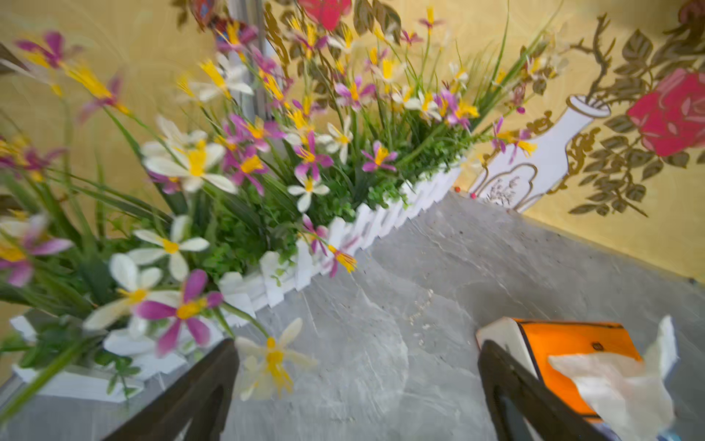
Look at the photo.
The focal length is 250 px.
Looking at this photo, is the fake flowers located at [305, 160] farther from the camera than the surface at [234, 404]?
No
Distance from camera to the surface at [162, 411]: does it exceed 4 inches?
No
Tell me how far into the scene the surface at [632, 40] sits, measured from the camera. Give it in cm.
About 30.8 centimetres
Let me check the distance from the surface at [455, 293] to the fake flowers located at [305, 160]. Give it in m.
About 0.295 metres
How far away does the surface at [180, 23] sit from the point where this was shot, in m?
About 0.314 metres
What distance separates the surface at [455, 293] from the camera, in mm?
About 365 millimetres
